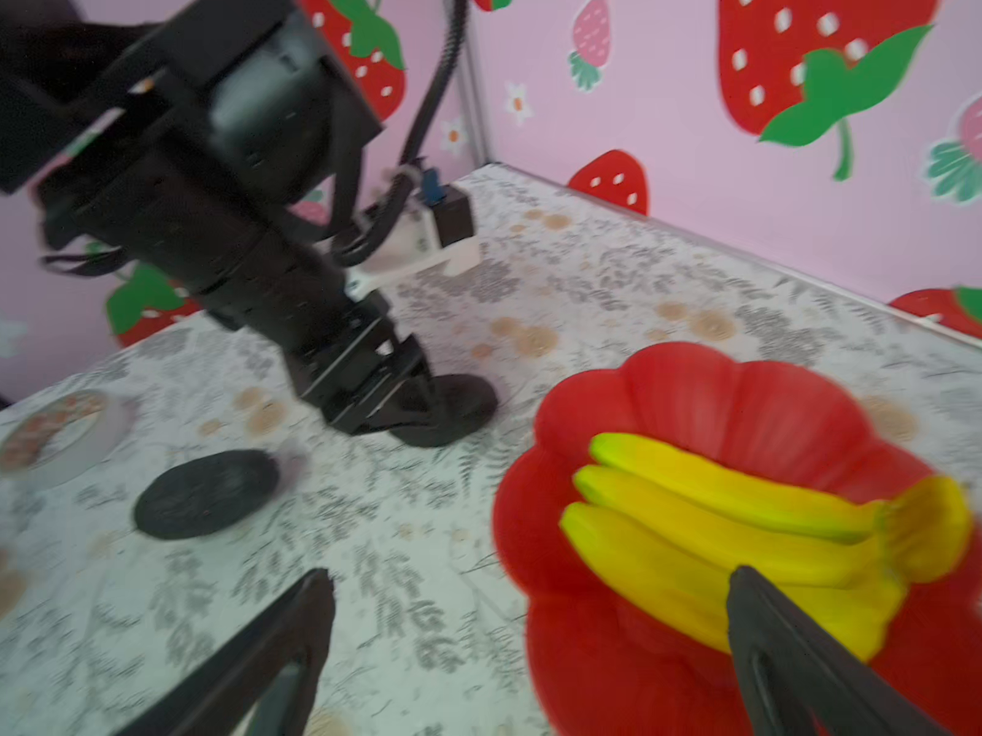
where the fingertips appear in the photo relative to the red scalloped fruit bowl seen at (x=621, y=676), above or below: above
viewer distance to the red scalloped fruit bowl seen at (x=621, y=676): 21 centimetres
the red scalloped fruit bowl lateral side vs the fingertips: right
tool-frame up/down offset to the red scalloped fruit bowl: 14 centimetres down
